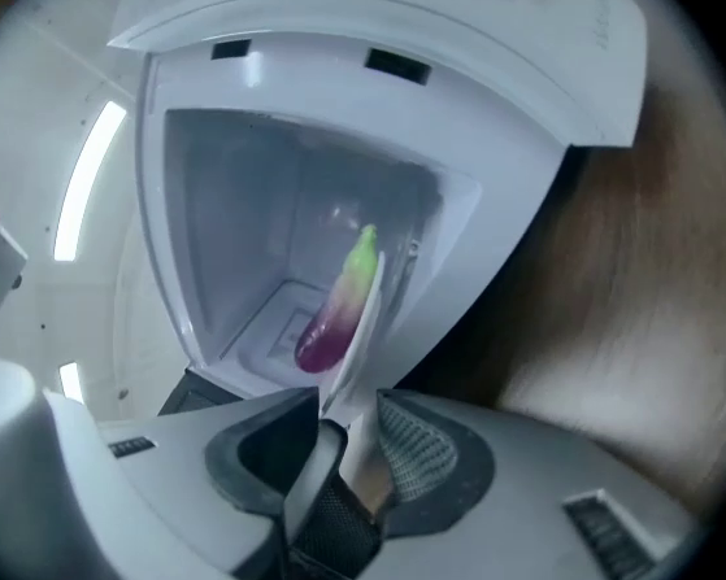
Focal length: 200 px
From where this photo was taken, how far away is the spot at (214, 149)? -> Roughly 112 mm from the viewpoint.
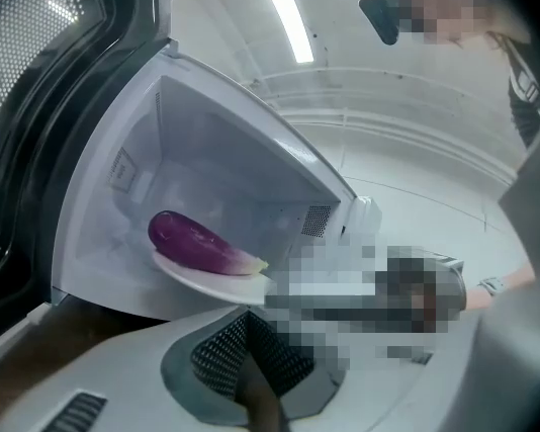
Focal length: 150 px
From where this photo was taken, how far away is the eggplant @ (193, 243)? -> Roughly 133 mm from the viewpoint.
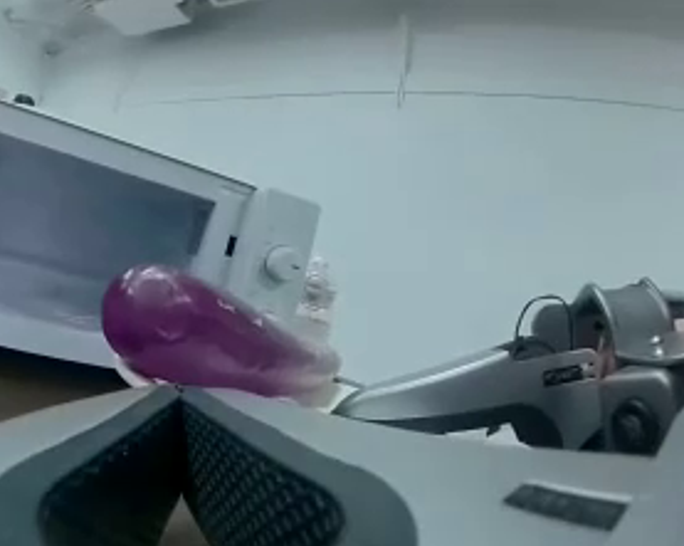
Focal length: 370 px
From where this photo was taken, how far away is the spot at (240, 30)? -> Roughly 2558 mm from the viewpoint.
